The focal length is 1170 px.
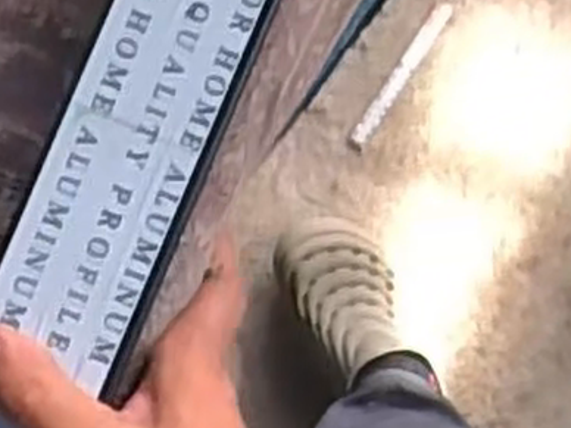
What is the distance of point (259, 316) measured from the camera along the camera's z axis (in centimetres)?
120.6

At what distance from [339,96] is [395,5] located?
0.374 feet

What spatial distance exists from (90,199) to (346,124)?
0.807m

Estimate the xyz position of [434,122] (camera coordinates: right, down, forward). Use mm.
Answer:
(157, -96, 1227)

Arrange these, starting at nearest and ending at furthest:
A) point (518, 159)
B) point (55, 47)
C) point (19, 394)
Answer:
point (19, 394) < point (55, 47) < point (518, 159)

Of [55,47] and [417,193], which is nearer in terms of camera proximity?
[55,47]

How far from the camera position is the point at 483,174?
1230mm

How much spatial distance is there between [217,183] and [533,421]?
0.870 m

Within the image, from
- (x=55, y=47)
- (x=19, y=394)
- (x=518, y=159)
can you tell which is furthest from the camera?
(x=518, y=159)

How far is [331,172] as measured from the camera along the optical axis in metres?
1.210

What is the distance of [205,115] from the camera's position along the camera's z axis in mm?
426

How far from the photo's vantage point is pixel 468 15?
1.230 metres

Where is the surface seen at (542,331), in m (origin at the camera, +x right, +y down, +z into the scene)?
(0.270, 0.124, 1.229)

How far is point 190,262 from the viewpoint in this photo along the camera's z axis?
46.1 centimetres

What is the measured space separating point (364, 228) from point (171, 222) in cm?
80.0

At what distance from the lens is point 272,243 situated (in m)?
1.189

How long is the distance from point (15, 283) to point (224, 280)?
0.306 feet

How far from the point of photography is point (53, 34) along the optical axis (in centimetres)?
44.9

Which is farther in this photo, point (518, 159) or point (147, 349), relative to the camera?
point (518, 159)

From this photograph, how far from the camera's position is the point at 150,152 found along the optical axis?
0.426 m

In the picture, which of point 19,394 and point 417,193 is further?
point 417,193

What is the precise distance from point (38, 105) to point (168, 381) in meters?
0.116

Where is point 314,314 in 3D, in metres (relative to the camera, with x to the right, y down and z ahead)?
(0.029, 0.099, 1.160)
